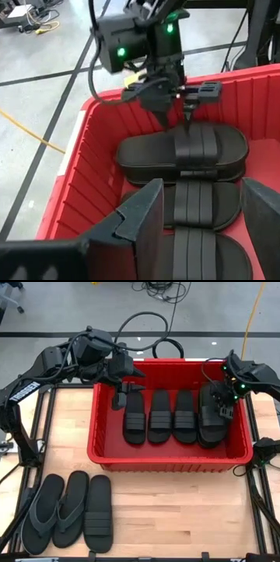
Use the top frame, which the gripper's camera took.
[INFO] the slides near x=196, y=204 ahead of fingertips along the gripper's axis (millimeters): 319
